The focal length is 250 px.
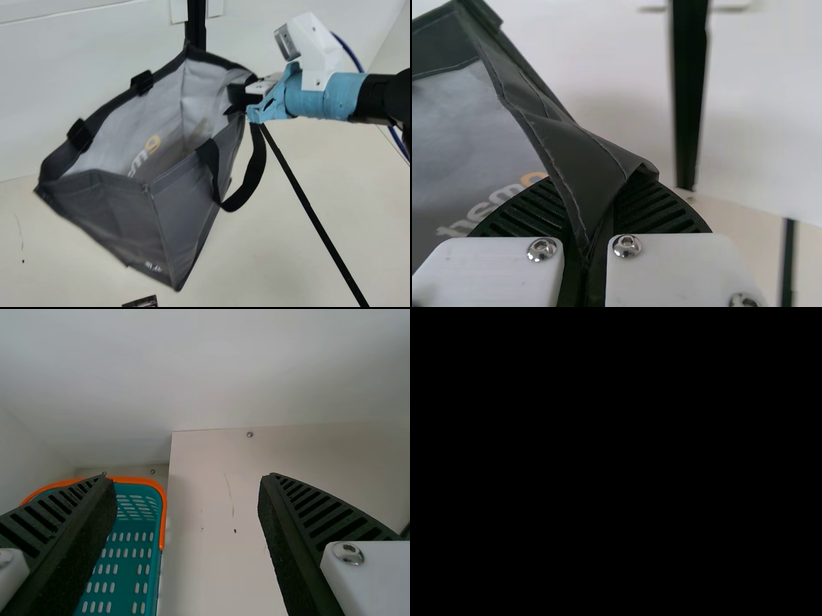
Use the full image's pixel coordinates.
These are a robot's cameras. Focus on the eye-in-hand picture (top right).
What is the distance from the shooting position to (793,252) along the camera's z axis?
0.401m

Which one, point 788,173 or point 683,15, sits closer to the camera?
point 683,15

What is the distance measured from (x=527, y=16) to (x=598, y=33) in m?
0.104

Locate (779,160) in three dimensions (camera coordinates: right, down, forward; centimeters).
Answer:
(22.1, 1.1, 34.1)

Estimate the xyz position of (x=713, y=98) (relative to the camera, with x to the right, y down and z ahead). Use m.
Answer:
(0.117, -0.066, 0.304)

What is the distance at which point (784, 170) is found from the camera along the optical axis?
0.351 m

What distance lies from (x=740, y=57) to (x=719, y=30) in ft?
0.116

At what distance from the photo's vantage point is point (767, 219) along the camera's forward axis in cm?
43.9

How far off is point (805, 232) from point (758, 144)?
20.7 cm

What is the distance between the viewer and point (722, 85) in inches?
11.19

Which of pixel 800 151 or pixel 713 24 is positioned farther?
pixel 800 151

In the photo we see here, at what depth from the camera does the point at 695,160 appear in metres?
0.416

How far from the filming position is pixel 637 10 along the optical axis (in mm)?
259

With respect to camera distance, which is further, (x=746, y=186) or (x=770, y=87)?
(x=746, y=186)

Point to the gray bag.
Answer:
(470, 134)

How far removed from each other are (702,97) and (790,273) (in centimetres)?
31.2

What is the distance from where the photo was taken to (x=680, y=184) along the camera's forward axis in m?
0.500

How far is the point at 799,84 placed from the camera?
248 mm
